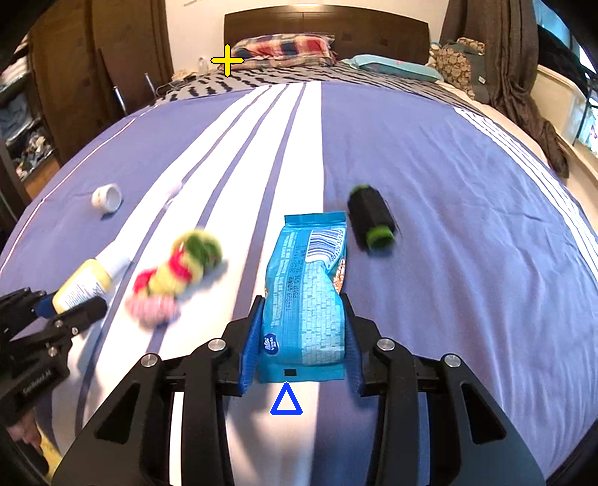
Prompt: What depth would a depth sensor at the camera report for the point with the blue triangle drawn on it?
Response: around 0.09 m

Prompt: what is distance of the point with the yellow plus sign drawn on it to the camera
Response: around 0.99 m

